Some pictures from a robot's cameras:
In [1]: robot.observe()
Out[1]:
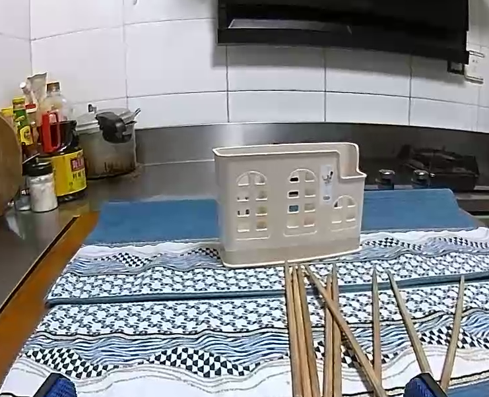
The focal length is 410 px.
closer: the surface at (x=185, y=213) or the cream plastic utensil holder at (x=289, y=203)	cream plastic utensil holder at (x=289, y=203)
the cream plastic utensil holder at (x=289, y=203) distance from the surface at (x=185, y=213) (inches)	10.0
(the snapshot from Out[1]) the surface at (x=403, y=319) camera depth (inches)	15.0
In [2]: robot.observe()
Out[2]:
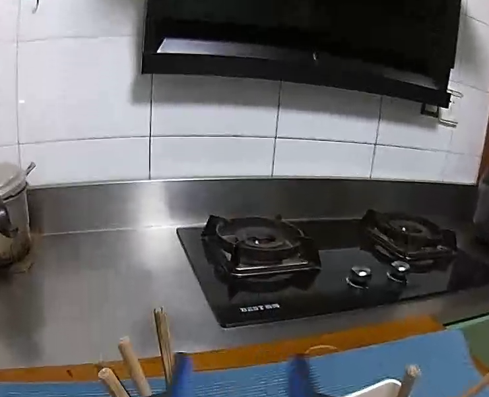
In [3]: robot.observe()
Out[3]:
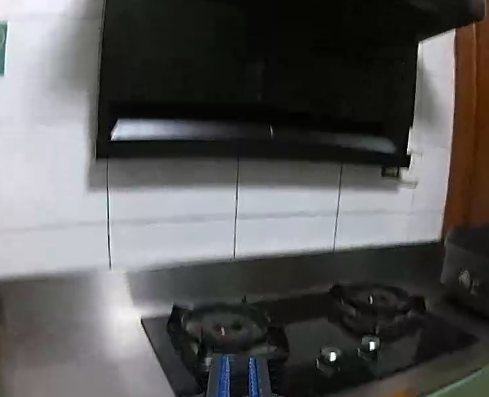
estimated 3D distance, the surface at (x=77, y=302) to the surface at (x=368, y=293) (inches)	29.5
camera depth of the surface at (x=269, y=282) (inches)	43.3
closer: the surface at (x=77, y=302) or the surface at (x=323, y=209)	surface at (x=77, y=302)
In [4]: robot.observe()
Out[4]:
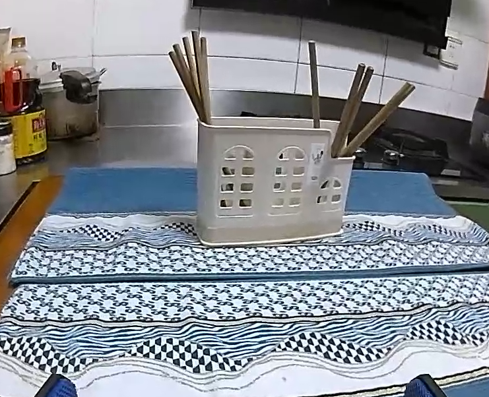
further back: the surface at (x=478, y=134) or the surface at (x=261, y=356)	surface at (x=478, y=134)
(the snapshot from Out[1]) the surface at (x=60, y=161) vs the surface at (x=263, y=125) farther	surface at (x=263, y=125)
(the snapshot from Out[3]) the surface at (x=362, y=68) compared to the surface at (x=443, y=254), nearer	surface at (x=362, y=68)
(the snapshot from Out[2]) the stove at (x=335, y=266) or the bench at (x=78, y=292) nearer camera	bench
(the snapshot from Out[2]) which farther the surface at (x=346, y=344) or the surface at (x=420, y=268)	surface at (x=420, y=268)
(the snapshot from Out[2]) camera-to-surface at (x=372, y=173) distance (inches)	47.6
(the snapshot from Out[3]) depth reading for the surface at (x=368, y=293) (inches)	40.8
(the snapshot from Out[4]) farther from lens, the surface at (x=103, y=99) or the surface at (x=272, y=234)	surface at (x=103, y=99)
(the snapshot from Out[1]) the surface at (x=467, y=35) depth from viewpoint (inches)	49.3
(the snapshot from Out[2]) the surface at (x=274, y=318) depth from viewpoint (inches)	26.1
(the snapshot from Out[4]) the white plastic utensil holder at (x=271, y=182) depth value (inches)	18.4
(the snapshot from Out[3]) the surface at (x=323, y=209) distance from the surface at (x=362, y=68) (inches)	16.7
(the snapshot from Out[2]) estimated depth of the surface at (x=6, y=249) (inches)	28.6
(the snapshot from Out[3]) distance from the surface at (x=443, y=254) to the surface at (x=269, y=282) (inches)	29.6
